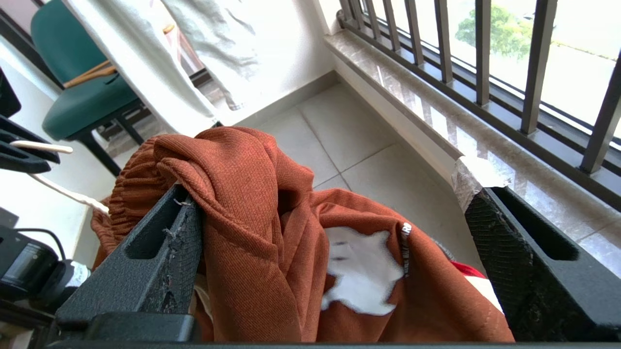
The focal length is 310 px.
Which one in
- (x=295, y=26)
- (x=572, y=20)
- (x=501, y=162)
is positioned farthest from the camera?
(x=295, y=26)

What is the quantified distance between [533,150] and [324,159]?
779 mm

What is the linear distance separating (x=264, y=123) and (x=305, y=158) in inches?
15.80

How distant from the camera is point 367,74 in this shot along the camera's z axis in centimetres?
105.3

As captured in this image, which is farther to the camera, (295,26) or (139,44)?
(295,26)

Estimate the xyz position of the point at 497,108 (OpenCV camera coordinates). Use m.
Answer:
(0.408, -0.147, 0.689)

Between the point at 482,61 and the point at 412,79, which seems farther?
the point at 412,79

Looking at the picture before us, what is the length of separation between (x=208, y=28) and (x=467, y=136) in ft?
2.321

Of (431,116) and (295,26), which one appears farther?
(295,26)

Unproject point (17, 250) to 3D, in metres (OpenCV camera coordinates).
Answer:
(-0.439, 0.112, 0.461)

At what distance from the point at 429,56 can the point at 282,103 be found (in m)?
0.817

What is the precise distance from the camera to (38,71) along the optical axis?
48.52 inches

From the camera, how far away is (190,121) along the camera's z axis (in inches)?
35.74

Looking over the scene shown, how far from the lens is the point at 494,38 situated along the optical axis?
0.647 m

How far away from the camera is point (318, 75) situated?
1.489 meters

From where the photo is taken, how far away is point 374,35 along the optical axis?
106.0 cm

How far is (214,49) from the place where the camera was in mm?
860

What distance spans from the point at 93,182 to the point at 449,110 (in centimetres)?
160.1

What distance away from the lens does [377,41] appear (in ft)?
3.434

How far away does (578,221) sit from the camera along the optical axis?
51.2 cm

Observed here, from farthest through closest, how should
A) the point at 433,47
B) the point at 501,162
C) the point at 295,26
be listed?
the point at 295,26 > the point at 433,47 > the point at 501,162

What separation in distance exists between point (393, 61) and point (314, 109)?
0.551 m

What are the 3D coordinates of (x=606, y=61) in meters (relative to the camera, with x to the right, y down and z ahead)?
(0.437, -0.170, 0.463)
